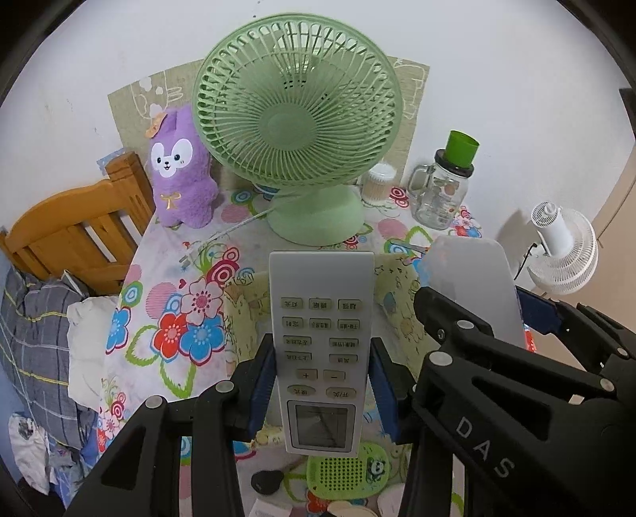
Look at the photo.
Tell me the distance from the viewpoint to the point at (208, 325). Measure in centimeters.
30 cm
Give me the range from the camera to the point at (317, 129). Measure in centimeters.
19 cm
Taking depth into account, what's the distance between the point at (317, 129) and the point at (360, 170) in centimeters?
9 cm
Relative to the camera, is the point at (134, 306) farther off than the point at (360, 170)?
Yes
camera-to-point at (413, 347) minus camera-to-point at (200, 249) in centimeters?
-13 cm
